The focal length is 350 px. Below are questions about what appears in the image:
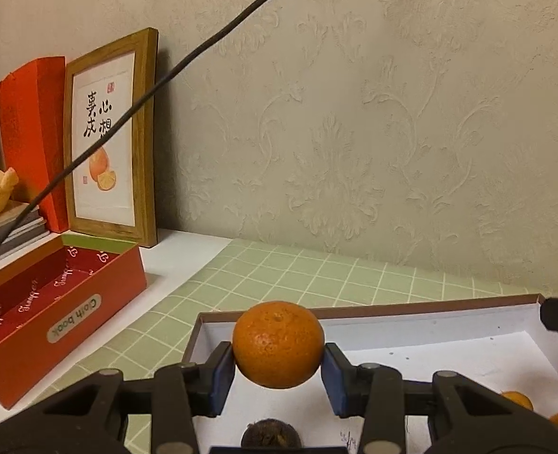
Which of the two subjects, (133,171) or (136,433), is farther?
(133,171)

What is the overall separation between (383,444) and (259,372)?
8.5 centimetres

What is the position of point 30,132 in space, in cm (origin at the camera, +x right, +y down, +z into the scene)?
(-50.9, -21.1, 57.6)

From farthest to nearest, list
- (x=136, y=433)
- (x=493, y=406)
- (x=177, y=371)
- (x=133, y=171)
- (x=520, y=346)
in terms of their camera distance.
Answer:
(x=133, y=171) → (x=520, y=346) → (x=136, y=433) → (x=177, y=371) → (x=493, y=406)

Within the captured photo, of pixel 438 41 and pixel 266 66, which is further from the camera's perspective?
pixel 266 66

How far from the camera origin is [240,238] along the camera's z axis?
20.69 inches

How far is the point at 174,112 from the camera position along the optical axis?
536 millimetres

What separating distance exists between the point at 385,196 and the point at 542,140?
22.2 centimetres

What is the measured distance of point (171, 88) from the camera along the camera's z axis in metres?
0.523

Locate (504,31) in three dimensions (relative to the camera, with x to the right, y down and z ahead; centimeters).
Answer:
(26.0, -24.0, 30.4)

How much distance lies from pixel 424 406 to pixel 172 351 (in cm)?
26.4

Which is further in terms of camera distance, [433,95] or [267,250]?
[267,250]

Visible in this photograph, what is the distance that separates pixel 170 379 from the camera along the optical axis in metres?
0.091

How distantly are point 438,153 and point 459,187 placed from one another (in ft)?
0.161

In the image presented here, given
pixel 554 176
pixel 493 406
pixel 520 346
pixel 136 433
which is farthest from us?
pixel 554 176

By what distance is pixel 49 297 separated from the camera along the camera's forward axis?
15.76 inches

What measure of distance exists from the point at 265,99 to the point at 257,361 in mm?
404

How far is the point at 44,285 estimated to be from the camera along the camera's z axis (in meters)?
0.423

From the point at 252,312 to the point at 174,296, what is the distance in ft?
0.875

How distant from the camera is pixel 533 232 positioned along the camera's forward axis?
36.6 cm

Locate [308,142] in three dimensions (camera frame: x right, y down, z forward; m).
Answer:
(0.039, -0.114, 0.463)

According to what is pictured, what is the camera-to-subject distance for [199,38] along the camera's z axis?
0.473 metres

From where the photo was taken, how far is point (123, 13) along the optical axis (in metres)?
0.509
